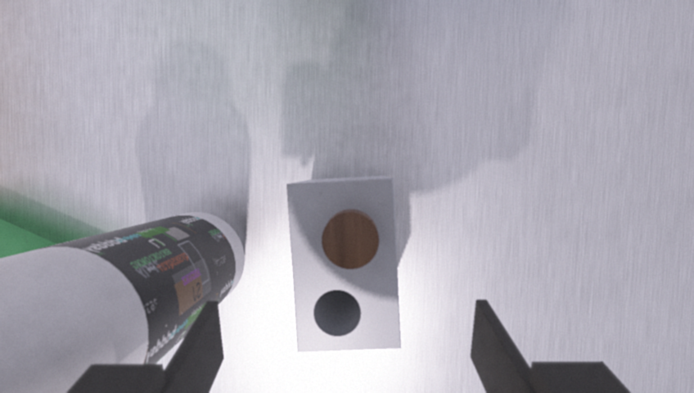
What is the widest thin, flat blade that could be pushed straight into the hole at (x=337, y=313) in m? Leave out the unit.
0.017
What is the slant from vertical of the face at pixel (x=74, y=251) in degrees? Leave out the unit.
0
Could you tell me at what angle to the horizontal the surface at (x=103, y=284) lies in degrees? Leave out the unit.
90
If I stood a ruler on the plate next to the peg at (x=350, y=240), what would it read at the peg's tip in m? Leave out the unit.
0.010
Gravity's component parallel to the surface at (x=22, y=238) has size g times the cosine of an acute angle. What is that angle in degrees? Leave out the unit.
0
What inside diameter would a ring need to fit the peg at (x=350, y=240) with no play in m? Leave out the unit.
0.019
